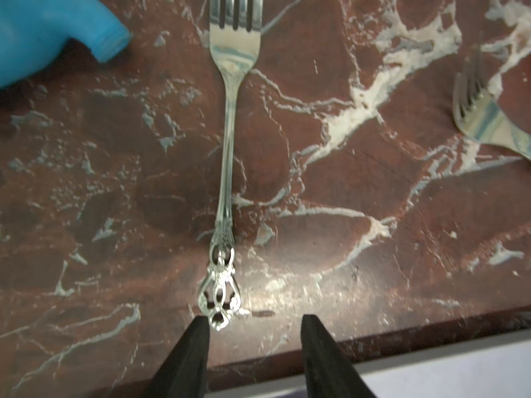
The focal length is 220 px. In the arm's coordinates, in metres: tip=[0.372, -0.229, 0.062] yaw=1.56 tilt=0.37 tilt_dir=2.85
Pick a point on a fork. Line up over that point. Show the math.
Fork: at (234, 15)
Spot straight below the gripper: (247, 275)
Error right in the image ~ -0.005 m
Error up in the image ~ 0.137 m
Image right, in the arm's axes = (cos(yaw), sin(yaw)) = (cos(1.56), sin(1.56)) = (0.011, 1.000)
Image up, in the arm's axes = (-sin(yaw), cos(yaw)) = (-1.000, 0.011)
Move = error right * image right + error up * image up = -0.005 * (0.011, 1.000) + 0.137 * (-1.000, 0.011) = (-0.137, -0.003) m
New position = tip + move = (0.372, -0.229) + (-0.137, -0.003) = (0.235, -0.232) m
Length of the move = sqrt((-0.137)**2 + (-0.003)**2) = 0.137 m
Lined up before moving (within 0.02 m)? 0.137 >= 0.02, so no
